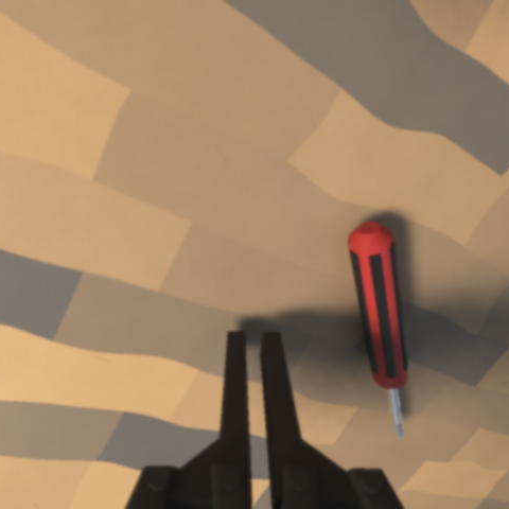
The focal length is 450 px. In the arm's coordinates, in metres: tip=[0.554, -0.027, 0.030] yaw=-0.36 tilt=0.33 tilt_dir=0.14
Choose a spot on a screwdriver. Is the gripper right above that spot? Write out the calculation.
Screwdriver: pixel (381, 310)
Going straight down, the gripper lands at: (246, 331)
Gap right in the picture ≈ 0.038 m
Gap up in the picture ≈ 0.009 m
Picture right, in the arm's axes = (cos(yaw), sin(yaw)) = (cos(-0.36), sin(-0.36)) = (0.936, -0.352)
Picture up, in the arm's axes = (-sin(yaw), cos(yaw)) = (0.352, 0.936)
Move = gap right × picture right + gap up × picture up = 0.038 × (0.936, -0.352) + 0.009 × (0.352, 0.936) = (0.039, -0.005) m
Goal = tip + move = (0.554, -0.027) + (0.039, -0.005) = (0.593, -0.032) m
Length of the move = √(0.039² + (-0.005)²) = 0.039 m
Lined up (within 0.02 m)? 0.039 ≥ 0.02, so no
